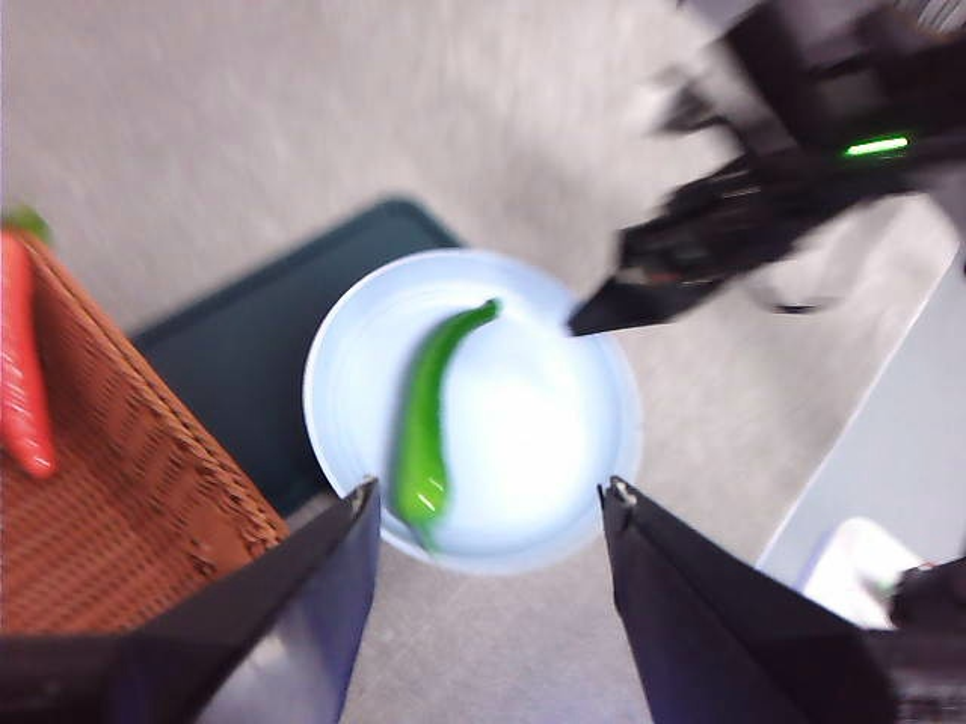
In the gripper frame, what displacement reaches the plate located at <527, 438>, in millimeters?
Right 23 millimeters; down 141 millimeters; forward 308 millimeters
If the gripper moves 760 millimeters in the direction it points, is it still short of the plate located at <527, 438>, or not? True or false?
False
